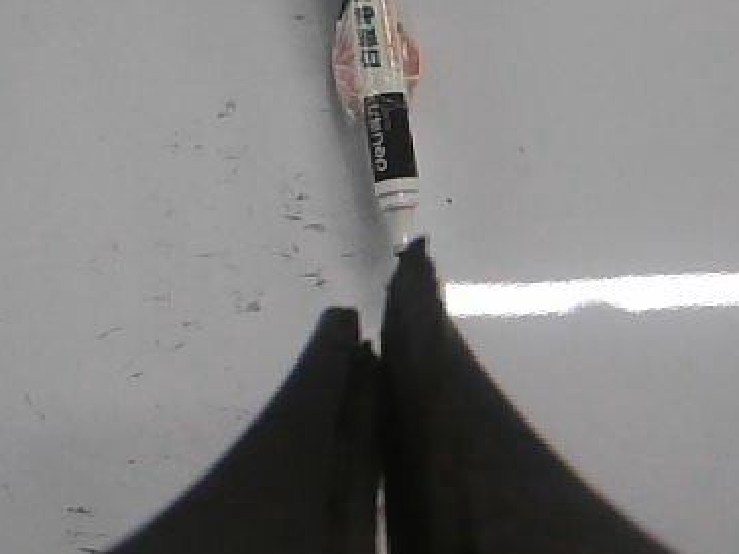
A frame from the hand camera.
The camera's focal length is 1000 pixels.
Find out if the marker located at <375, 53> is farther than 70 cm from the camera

no

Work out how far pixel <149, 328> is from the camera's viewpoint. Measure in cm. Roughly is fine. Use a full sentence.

The camera is separated from pixel <149, 328> by 33 cm.

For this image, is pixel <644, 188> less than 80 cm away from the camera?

yes

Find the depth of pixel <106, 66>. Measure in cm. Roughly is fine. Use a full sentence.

From the viewpoint of this photo, pixel <106, 66> is 34 cm away.

